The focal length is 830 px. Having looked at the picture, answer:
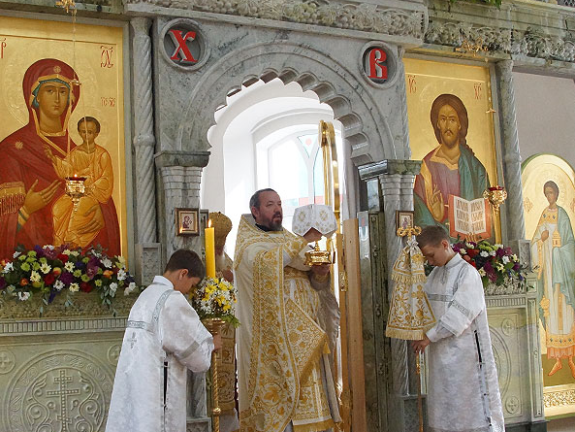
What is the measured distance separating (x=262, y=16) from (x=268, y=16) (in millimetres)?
53

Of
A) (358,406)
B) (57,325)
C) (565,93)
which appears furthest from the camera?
(565,93)

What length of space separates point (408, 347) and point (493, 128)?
250 cm

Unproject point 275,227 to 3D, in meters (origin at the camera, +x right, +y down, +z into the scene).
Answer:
(-0.10, 0.10, 7.15)

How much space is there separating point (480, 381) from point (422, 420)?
2.63 ft

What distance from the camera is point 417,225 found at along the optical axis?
7.71 m

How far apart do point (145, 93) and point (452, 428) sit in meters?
3.54

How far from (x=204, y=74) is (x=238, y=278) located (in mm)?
1752

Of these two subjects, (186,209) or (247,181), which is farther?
(247,181)

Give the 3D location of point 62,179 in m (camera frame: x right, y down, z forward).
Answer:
(-1.72, -0.28, 6.42)

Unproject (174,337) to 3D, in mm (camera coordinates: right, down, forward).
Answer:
(-706, 755, 5185)

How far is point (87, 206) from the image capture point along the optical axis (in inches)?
254

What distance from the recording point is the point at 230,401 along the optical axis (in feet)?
27.6

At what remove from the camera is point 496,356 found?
26.0 feet

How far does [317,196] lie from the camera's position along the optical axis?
1319 centimetres

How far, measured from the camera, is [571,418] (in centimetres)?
910

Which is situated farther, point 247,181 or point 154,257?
point 247,181

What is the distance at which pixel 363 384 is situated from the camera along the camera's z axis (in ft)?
24.1

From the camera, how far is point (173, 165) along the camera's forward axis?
6.48 meters

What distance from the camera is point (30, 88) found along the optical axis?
641cm

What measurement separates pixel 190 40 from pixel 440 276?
2780mm

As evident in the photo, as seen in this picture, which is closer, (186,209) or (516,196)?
(186,209)

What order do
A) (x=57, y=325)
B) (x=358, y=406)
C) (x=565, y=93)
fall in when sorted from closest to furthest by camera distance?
(x=57, y=325)
(x=358, y=406)
(x=565, y=93)
